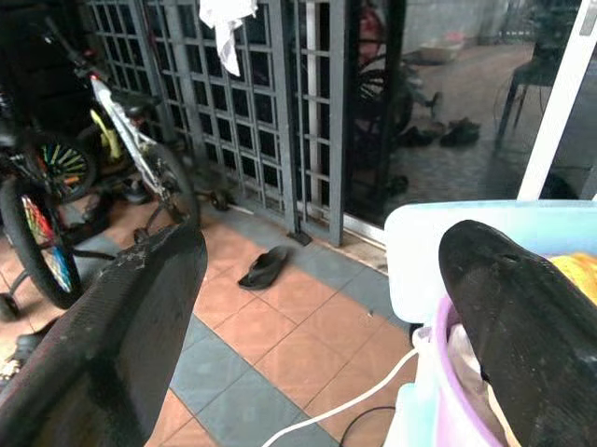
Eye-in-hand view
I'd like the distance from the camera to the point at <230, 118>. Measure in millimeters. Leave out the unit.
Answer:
1442
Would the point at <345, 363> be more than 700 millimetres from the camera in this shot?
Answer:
Yes
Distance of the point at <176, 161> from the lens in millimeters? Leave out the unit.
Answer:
1332
